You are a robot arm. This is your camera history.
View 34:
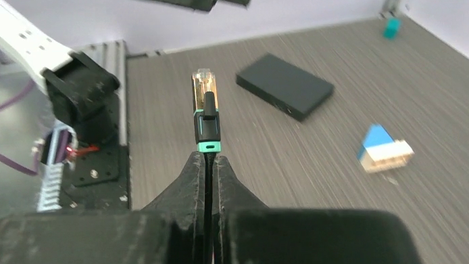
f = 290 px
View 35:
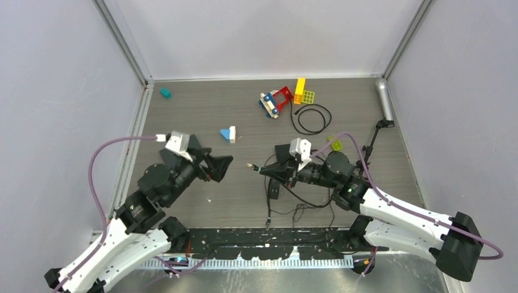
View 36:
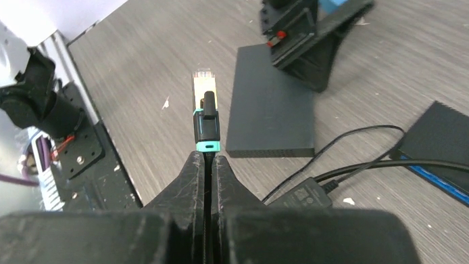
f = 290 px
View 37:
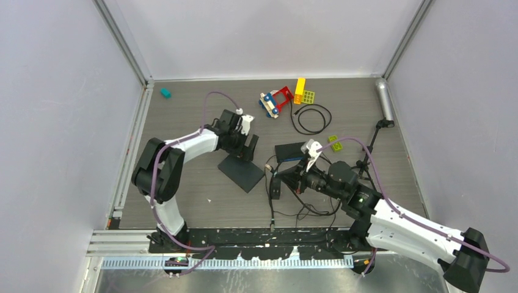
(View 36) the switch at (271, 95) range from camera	0.355 m
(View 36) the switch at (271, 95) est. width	0.099 m
